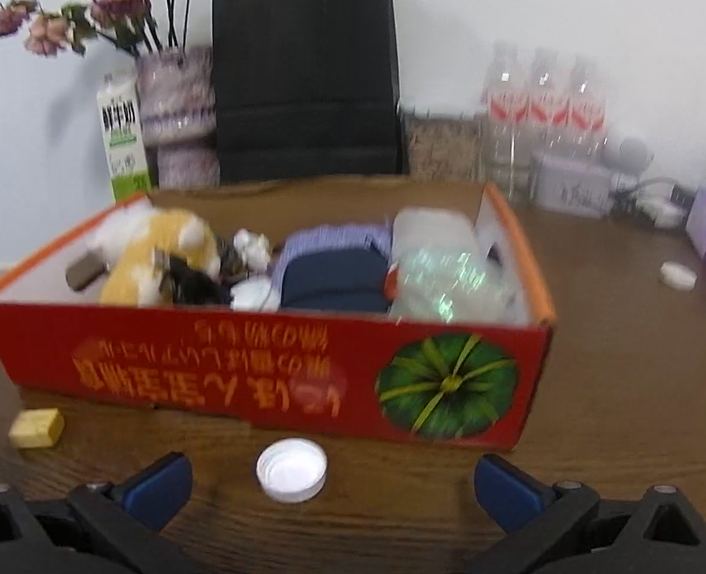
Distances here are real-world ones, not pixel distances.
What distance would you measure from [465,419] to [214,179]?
1.951 feet

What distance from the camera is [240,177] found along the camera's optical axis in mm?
618

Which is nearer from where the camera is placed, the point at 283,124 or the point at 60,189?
the point at 283,124

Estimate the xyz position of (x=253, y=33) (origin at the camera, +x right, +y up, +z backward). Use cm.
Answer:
(-13.1, 35.5, -52.9)

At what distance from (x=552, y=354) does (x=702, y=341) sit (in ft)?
0.494

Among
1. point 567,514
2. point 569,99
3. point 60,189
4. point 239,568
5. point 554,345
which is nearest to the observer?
point 567,514

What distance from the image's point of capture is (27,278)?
25.3 cm

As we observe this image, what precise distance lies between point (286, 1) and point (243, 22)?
0.067m

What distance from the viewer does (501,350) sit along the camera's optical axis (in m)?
0.162

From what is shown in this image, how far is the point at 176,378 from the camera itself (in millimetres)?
200

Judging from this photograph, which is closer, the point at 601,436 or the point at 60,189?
the point at 601,436

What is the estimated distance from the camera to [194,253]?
28.0 cm

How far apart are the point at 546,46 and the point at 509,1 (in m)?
0.087

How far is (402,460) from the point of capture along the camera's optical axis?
7.47 inches

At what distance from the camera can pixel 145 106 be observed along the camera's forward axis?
1.913 feet

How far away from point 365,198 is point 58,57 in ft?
2.567

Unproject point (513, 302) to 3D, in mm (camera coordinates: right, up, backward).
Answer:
(73, -5, -192)

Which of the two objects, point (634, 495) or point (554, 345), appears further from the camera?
point (554, 345)

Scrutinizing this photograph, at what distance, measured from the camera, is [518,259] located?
0.222 metres

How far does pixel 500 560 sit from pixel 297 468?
0.131m

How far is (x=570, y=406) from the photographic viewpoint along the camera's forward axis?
215 mm

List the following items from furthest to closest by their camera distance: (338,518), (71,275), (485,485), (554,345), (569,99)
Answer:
(569,99), (71,275), (554,345), (338,518), (485,485)

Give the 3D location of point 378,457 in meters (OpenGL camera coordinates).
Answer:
(0.012, -0.078, -0.192)
